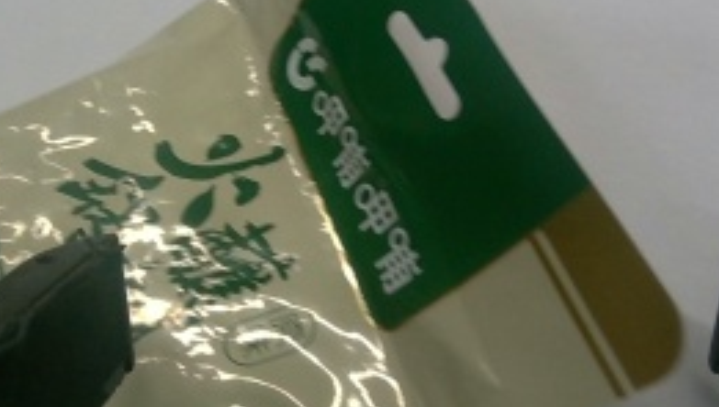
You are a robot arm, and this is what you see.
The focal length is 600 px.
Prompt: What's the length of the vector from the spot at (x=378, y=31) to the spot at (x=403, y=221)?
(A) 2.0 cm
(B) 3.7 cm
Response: B

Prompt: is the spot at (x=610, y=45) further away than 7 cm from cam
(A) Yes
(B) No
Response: A

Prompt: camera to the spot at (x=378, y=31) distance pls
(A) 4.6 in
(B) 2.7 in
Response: A

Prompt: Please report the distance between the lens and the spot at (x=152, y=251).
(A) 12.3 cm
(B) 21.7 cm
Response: A

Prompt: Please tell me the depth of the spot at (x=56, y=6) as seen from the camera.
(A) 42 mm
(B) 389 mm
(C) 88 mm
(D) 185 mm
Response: D

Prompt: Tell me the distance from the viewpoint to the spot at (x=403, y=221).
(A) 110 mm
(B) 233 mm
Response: A

